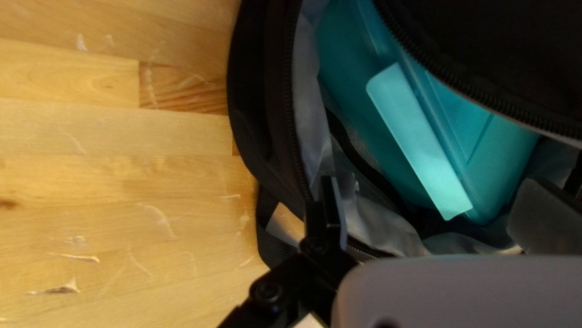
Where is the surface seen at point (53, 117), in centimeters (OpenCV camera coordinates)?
(-12.2, -2.8, 16.6)

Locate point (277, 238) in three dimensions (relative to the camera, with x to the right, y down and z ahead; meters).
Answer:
(-0.008, 0.049, 0.234)

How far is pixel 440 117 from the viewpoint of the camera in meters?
0.21

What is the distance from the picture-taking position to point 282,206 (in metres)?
0.24

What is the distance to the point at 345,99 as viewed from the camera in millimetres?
229

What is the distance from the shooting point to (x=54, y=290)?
0.561ft

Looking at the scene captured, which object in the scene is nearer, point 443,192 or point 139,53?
point 139,53

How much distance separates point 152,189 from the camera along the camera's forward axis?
0.20 meters

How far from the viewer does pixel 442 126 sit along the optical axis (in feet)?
0.69

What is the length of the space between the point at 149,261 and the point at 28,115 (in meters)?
0.10

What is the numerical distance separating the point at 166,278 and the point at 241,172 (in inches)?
3.31

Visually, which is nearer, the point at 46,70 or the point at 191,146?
the point at 46,70

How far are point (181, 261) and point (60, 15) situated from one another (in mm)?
154

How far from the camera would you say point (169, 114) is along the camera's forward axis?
0.20 meters

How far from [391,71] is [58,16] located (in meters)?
0.18

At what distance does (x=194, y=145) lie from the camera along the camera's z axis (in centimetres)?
21.0

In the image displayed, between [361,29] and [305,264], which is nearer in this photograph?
[305,264]

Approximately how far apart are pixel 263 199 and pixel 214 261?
0.06 metres

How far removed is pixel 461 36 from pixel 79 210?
20.7cm

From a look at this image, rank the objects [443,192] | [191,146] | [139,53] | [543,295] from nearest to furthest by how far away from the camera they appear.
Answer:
1. [543,295]
2. [139,53]
3. [191,146]
4. [443,192]

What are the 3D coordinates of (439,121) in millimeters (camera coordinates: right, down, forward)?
(98, -33, 210)

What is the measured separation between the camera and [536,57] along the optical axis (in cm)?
13.0

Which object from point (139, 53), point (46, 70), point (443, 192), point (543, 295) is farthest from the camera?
point (443, 192)
